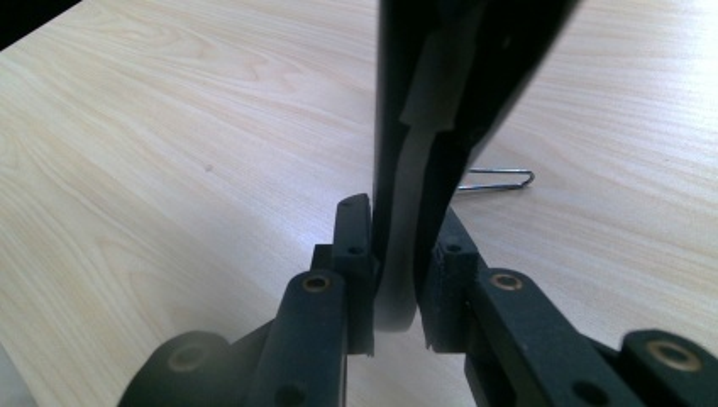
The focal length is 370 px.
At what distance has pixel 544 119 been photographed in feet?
0.739

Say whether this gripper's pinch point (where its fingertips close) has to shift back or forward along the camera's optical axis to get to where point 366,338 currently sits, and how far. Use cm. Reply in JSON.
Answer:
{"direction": "back", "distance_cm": 3.2}

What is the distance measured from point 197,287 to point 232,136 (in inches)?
4.58

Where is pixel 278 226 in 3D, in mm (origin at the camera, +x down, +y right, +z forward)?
(14, -47, 217)

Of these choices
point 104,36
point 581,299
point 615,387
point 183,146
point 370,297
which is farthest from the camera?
point 104,36

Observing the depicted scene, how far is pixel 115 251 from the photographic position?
230 mm

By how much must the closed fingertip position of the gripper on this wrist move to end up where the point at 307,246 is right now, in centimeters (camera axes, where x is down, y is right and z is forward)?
(1.8, -3.7, 9.3)

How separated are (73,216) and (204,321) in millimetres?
145

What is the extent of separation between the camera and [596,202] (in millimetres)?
188

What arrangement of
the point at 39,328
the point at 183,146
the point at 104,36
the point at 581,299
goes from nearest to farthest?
1. the point at 581,299
2. the point at 39,328
3. the point at 183,146
4. the point at 104,36

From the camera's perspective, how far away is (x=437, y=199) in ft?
0.215

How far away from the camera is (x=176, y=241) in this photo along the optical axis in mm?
225

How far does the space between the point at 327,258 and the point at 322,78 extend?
230 mm

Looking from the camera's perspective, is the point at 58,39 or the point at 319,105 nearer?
the point at 319,105

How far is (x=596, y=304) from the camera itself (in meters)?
0.161

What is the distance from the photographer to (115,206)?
254 millimetres

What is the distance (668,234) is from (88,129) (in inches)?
16.15

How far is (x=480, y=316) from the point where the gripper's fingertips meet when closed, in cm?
4.8

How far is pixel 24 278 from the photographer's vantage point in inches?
9.16

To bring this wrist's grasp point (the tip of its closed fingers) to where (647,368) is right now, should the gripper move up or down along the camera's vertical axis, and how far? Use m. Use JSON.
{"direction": "down", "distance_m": 0.017}

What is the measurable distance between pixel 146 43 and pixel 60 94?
0.096m

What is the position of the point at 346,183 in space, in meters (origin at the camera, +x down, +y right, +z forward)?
(-0.012, -0.007, 0.225)

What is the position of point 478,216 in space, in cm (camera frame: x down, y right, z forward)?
(0.7, 6.4, 19.7)

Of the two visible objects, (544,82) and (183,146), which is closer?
(544,82)

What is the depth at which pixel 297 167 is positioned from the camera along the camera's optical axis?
240 millimetres

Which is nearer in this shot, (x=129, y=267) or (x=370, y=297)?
(x=370, y=297)

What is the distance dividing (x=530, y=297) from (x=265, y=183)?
7.74 inches
